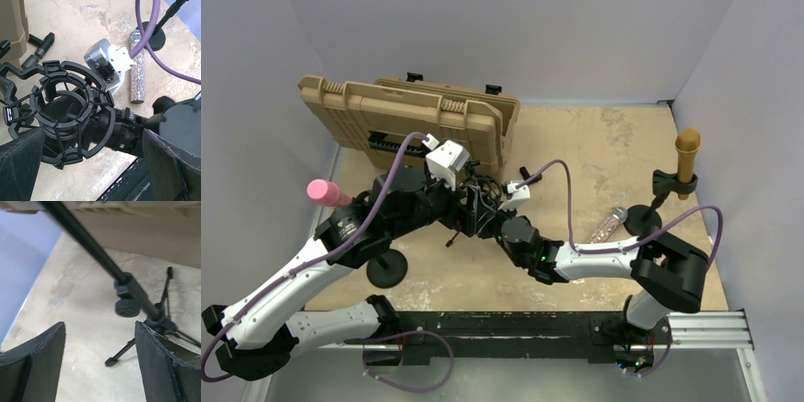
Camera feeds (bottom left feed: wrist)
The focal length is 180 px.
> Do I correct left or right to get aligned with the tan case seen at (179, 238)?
right
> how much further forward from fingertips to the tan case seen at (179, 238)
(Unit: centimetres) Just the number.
14.6
